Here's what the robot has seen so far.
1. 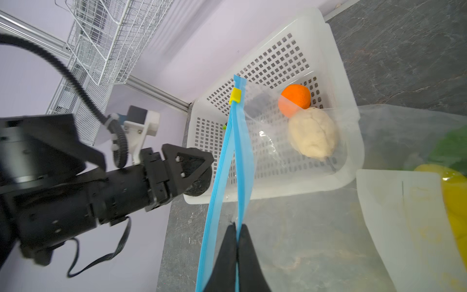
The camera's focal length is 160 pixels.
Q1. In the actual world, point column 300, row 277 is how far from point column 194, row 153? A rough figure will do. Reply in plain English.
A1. The distance is about 0.25 m.

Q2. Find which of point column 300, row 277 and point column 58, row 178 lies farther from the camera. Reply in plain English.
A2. That's point column 300, row 277.

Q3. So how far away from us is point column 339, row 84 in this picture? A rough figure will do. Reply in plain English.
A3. I'd say 0.19 m.

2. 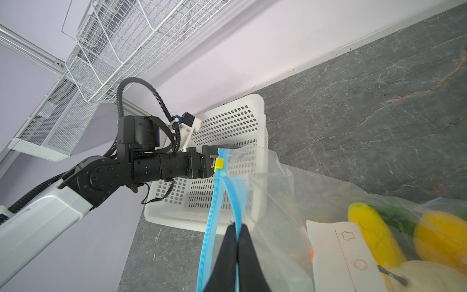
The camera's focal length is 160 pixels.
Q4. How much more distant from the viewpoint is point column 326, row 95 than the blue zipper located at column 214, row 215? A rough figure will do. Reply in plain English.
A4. The gap is 0.26 m.

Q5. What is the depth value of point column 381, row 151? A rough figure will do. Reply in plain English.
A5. Point column 381, row 151 sits about 0.27 m away.

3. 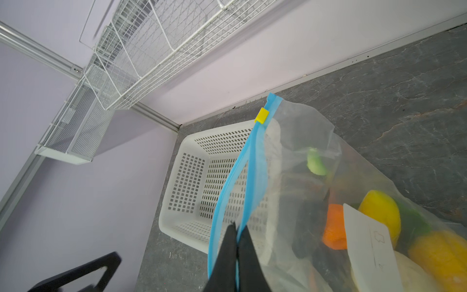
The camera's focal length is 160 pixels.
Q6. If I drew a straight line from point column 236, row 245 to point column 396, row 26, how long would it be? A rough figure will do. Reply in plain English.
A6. It's about 0.51 m.

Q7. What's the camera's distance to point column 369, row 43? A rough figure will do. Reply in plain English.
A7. Its depth is about 0.38 m.

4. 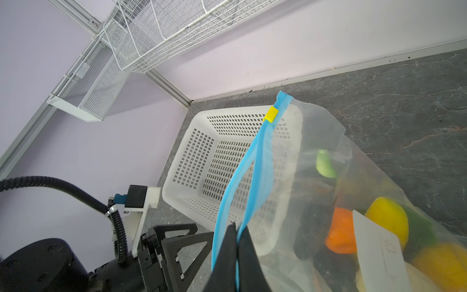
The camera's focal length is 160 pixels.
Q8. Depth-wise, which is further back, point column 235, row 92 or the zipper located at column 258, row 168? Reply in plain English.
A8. That would be point column 235, row 92.

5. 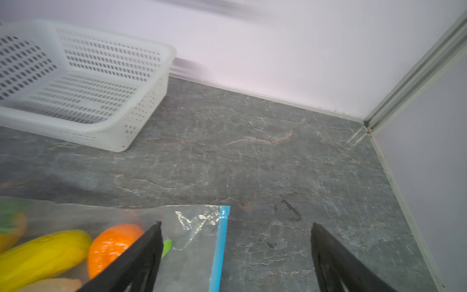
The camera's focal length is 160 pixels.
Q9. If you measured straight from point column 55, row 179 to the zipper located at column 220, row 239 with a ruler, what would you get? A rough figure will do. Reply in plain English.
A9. 0.29 m or so.

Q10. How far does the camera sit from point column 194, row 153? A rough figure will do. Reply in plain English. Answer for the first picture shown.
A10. It's 0.25 m away.

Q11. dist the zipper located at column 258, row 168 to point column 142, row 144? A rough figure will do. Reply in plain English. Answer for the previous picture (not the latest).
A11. About 0.73 m.

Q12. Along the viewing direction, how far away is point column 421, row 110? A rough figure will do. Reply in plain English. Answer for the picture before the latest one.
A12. Depth: 0.30 m.

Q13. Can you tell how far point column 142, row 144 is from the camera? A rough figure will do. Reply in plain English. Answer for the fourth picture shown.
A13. It's 0.70 m away.

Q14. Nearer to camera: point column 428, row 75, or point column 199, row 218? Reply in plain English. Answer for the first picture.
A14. It looks like point column 428, row 75 is nearer.

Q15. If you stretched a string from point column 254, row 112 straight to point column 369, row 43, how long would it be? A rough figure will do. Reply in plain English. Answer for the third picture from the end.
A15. Around 0.32 m.

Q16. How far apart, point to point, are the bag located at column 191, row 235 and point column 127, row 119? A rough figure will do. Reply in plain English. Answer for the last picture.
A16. Straight line: 0.20 m.

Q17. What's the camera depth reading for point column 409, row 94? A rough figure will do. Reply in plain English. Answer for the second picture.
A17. Maybe 0.28 m.

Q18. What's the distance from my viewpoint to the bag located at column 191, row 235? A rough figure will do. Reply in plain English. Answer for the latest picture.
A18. It's about 0.25 m away.

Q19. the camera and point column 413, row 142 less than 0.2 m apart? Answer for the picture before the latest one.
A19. No

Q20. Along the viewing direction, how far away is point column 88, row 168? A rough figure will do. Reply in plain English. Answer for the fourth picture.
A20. It's 0.56 m away.

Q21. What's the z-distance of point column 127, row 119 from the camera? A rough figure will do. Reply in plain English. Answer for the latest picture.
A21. Close to 0.27 m.

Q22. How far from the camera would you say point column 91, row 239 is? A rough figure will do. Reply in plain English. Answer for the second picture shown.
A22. It's roughly 0.56 m from the lens.

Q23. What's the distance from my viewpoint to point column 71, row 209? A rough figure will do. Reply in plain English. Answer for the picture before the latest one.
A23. I'd estimate 0.52 m.

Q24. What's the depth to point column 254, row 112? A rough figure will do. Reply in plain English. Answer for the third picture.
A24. The depth is 0.54 m.

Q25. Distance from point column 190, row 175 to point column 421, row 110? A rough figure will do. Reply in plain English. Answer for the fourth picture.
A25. Around 0.54 m, point to point.

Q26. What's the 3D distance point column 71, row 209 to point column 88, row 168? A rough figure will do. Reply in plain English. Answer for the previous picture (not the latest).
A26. About 0.13 m, straight-line.

